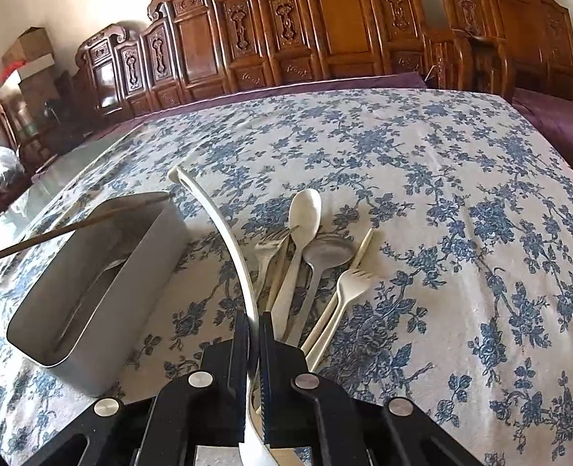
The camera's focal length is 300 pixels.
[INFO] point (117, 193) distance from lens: 45.6 centimetres
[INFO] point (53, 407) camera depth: 16.9 centimetres
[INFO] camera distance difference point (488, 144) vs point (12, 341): 18.0 centimetres
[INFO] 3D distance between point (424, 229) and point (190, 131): 52.6 centimetres
